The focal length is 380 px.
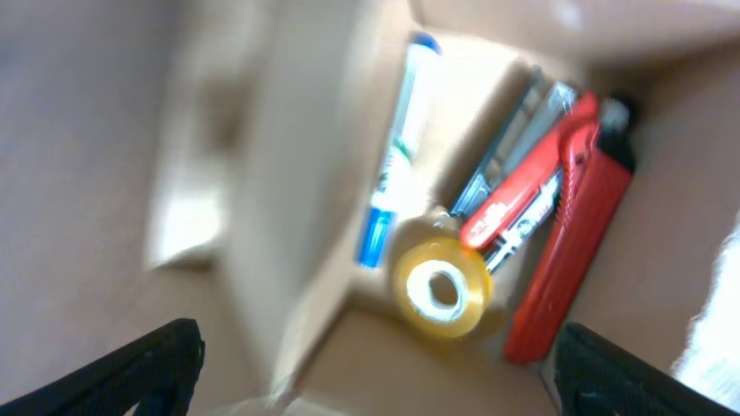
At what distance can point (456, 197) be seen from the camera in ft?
0.768

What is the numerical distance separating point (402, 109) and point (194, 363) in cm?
17.7

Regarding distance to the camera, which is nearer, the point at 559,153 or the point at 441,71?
the point at 559,153

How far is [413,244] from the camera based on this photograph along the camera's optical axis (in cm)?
24.2

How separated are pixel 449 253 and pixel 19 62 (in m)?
0.334

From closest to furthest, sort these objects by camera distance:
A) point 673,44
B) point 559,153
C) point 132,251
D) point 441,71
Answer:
point 673,44 < point 559,153 < point 441,71 < point 132,251

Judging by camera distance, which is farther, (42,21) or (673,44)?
(42,21)

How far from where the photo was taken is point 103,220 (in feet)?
0.913

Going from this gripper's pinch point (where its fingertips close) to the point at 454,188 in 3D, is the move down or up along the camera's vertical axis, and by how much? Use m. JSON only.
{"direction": "up", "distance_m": 0.046}

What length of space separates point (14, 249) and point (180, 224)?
0.493ft

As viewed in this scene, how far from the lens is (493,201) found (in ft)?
0.705

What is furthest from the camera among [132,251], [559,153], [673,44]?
[132,251]

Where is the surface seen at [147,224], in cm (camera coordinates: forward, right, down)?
(27.3, -16.6, 1.2)

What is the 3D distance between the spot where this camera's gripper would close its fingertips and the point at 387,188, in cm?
14.8

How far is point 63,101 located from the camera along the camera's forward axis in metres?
0.270

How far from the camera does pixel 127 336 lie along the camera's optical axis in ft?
0.949

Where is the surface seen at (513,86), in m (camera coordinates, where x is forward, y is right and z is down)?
(0.221, 0.083, -0.073)

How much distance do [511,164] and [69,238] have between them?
1.065 ft

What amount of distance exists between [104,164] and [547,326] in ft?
1.040

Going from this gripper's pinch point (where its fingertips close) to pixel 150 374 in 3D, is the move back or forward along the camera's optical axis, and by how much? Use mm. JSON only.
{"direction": "back", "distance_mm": 19}

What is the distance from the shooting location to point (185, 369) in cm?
9.0

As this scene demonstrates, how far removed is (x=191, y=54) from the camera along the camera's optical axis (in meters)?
0.250

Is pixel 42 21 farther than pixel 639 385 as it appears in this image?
Yes

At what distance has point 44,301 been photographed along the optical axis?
29.7 centimetres

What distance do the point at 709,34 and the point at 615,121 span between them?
58 millimetres

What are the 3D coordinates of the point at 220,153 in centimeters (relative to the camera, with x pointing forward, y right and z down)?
(25.7, -10.5, -3.8)

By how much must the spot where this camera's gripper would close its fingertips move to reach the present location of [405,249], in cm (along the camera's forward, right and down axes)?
(14.8, 2.1, -0.8)
